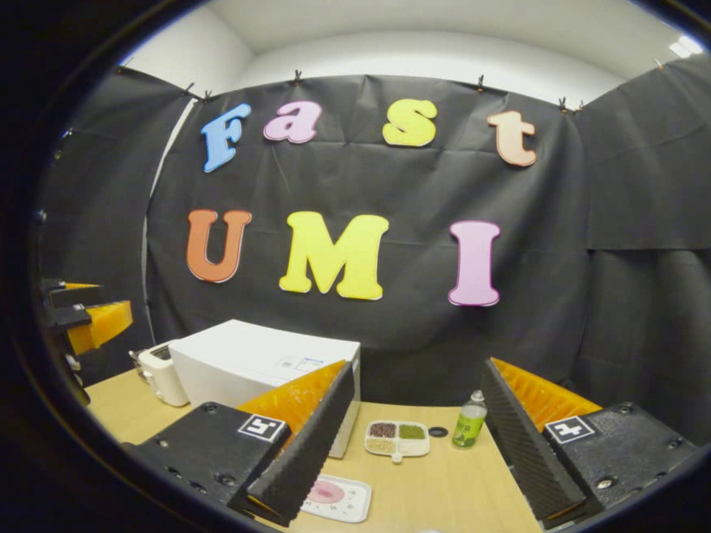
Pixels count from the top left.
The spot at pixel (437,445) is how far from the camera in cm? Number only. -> 48.5
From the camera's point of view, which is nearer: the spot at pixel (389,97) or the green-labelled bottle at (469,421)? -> green-labelled bottle at (469,421)
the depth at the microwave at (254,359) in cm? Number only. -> 53.1
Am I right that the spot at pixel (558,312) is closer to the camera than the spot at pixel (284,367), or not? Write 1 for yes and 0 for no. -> 0
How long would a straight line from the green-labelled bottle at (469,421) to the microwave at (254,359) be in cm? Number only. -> 51.0
